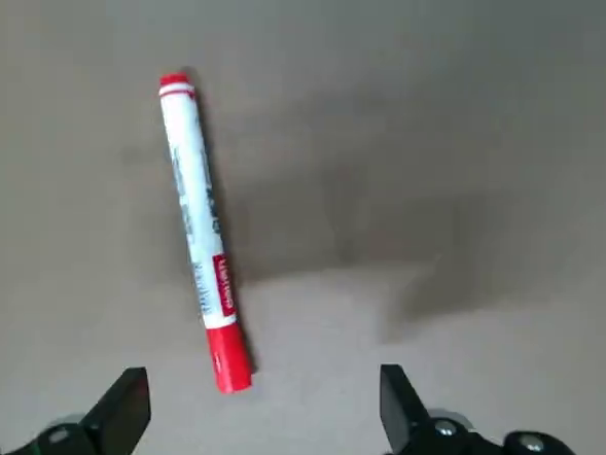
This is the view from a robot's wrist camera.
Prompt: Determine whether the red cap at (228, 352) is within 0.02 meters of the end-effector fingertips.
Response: no

